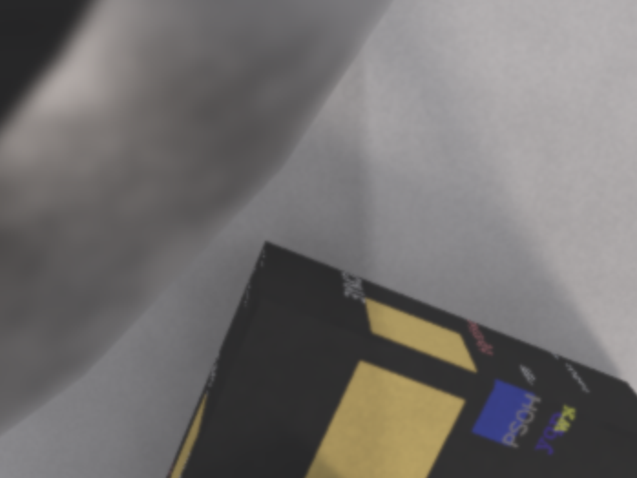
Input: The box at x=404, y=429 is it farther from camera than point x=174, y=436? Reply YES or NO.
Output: NO
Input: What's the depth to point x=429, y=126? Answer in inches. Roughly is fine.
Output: 5
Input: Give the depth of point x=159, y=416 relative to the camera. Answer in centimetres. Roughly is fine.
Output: 14
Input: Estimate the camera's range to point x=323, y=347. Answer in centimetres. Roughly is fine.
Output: 11
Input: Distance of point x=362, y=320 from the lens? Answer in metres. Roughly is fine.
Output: 0.11
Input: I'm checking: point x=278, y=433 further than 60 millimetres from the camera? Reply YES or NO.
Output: YES
